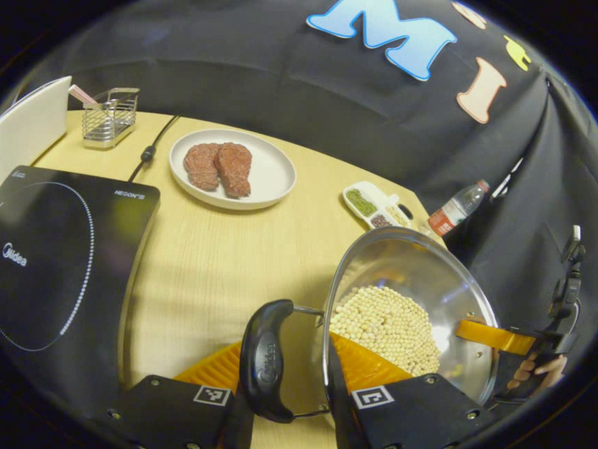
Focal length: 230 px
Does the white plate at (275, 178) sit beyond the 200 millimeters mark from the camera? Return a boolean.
true

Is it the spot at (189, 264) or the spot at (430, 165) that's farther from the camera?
spot at (430, 165)

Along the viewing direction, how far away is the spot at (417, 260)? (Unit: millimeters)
241

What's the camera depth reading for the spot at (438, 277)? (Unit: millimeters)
242

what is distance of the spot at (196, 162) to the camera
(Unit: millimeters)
320

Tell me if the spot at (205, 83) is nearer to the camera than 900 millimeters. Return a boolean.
true

